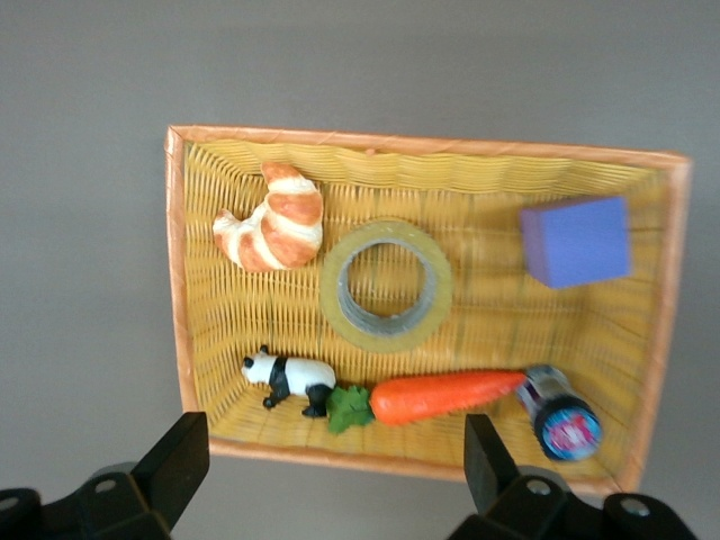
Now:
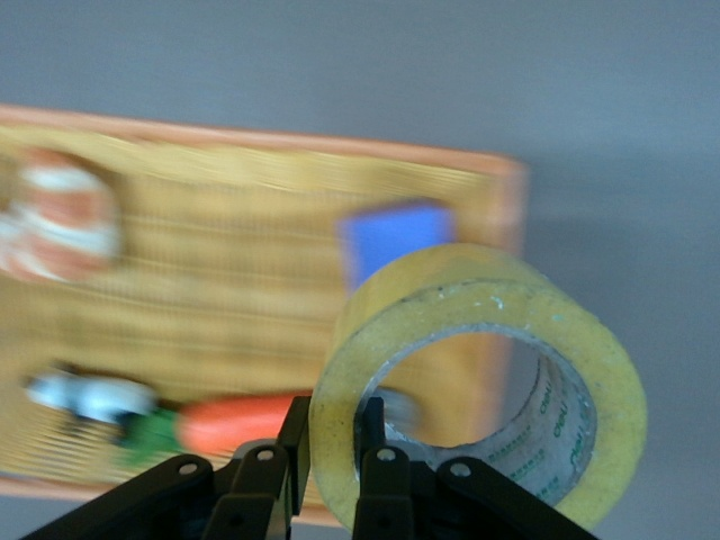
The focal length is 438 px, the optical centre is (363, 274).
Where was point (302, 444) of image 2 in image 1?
on the gripper
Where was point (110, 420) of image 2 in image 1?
[305, 393]
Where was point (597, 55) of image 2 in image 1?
out of view
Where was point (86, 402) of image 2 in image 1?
[289, 375]
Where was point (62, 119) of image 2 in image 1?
[315, 137]
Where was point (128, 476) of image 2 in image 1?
[325, 439]
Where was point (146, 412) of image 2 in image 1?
[335, 385]
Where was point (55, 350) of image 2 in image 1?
[256, 333]
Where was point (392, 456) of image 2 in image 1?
on the gripper
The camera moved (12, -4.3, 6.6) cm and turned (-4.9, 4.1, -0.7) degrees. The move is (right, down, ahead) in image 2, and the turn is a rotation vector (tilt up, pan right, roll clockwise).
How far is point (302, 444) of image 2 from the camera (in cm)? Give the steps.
Match in image 1: it moves with the camera, so can't triangulate
Estimated depth: about 13.3 cm
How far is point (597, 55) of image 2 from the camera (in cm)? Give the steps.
Match in image 1: out of view, so can't triangulate
Estimated depth: about 29.8 cm
